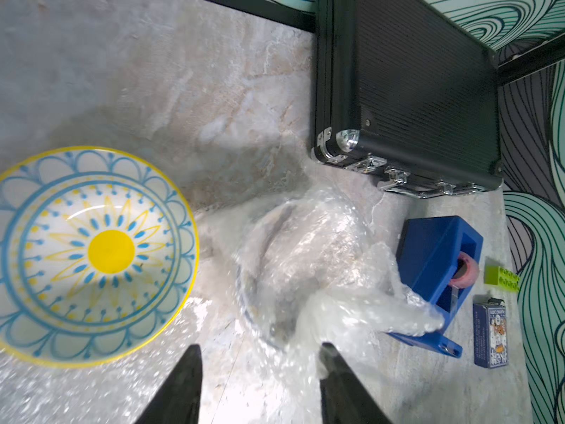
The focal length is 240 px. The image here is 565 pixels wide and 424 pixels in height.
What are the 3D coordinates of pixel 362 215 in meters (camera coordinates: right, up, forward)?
(0.101, -0.004, 0.318)

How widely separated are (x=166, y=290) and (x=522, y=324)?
2.372 ft

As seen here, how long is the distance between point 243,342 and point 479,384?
0.440 m

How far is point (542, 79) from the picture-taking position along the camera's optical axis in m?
0.528

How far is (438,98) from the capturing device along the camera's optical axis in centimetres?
31.4

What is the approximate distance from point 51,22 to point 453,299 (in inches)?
18.63

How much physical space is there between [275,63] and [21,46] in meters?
0.227

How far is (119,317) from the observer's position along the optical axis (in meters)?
0.156

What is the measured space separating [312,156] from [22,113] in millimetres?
262

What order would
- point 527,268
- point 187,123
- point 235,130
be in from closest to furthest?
1. point 187,123
2. point 235,130
3. point 527,268

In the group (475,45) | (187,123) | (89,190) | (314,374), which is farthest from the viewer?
(475,45)

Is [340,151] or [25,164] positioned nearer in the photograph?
[25,164]

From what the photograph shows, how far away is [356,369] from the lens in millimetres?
293

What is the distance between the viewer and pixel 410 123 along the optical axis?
0.924ft

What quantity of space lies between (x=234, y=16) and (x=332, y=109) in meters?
0.146

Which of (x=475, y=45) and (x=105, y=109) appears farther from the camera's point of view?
(x=475, y=45)

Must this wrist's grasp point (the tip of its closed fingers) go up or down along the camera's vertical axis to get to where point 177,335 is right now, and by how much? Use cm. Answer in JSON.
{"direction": "down", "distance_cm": 5.0}

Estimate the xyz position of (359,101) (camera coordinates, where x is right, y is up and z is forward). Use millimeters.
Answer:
(75, 102, 245)

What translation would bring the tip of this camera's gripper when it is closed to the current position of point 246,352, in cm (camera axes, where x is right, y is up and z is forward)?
(-2.7, -7.7, 13.4)

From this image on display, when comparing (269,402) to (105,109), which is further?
(269,402)

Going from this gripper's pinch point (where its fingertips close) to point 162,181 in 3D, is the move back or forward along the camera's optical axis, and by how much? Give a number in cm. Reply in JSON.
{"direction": "forward", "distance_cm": 6.5}

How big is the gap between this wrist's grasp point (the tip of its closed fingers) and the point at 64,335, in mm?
134

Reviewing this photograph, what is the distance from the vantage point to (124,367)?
0.178m

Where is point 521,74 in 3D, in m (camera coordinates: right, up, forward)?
(0.473, 0.258, 0.524)

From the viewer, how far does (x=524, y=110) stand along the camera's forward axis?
54.5 centimetres

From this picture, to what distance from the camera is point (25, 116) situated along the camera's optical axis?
16.5cm

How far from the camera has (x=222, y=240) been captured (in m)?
0.226
